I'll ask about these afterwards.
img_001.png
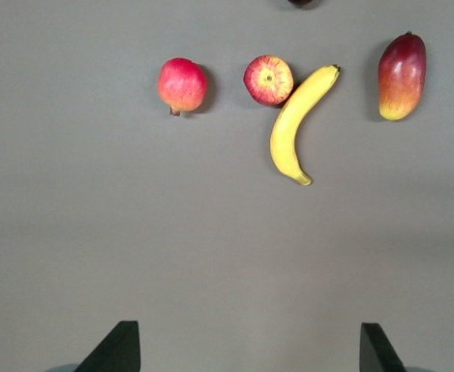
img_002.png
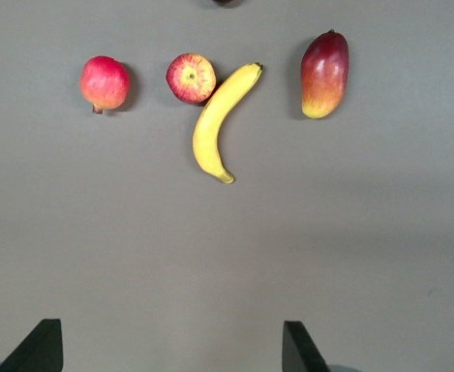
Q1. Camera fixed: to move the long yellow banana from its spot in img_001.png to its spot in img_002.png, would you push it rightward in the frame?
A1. no

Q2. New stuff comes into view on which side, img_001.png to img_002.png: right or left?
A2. right

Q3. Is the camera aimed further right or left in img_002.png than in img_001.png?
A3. right

